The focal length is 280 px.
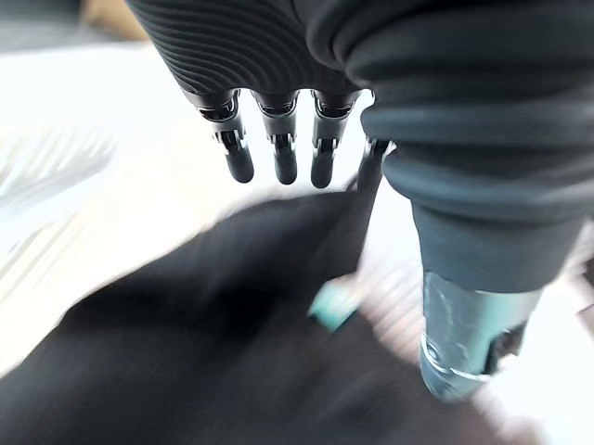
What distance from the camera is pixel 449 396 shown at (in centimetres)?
12.5

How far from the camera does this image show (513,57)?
4.5cm

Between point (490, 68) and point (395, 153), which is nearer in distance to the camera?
point (490, 68)

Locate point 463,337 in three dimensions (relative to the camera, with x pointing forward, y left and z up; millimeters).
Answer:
(98, -55, -37)

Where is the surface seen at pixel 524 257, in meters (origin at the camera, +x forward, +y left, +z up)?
(0.070, -0.055, -0.006)

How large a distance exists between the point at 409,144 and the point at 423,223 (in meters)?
0.024

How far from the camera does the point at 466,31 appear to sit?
45 millimetres

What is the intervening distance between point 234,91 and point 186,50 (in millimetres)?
34

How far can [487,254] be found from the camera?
0.240ft

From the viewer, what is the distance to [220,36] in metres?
0.080

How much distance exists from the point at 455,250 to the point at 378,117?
0.136 feet

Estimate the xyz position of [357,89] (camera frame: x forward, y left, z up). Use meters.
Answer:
(0.107, -0.020, 0.054)

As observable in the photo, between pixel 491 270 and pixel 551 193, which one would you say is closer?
pixel 551 193

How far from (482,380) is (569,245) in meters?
0.067

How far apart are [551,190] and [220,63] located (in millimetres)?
97

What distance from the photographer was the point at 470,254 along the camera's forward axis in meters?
0.075

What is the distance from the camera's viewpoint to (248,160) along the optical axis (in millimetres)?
180

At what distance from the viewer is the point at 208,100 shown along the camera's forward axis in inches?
4.60

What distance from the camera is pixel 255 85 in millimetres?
103

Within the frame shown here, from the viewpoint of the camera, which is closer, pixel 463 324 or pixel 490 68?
pixel 490 68
